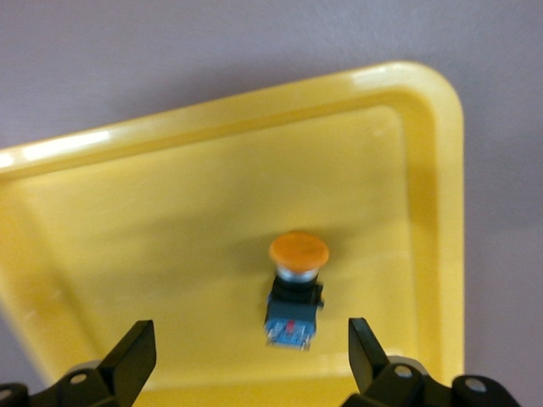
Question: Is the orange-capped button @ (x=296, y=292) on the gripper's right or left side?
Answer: right

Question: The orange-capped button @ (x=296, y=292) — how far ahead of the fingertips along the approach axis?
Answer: 0.056 m

